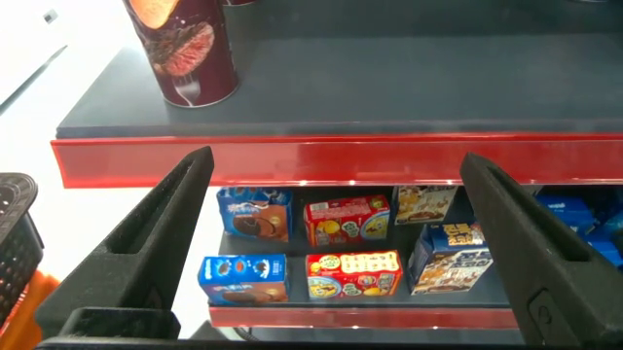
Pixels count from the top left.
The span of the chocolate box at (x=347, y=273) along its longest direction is five inches.
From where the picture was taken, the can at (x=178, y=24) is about eight inches away.
